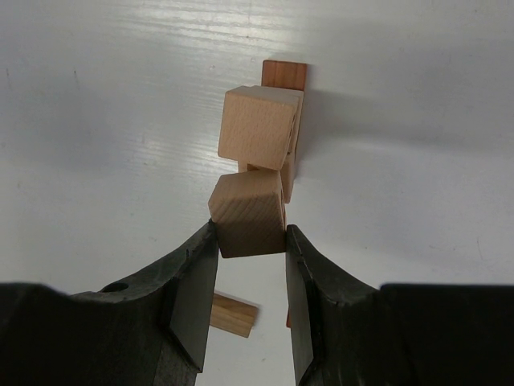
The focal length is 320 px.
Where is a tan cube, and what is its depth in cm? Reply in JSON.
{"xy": [246, 209], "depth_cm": 13.3}
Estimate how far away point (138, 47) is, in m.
0.235
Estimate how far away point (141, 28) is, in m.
0.229
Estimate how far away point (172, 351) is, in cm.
7.5
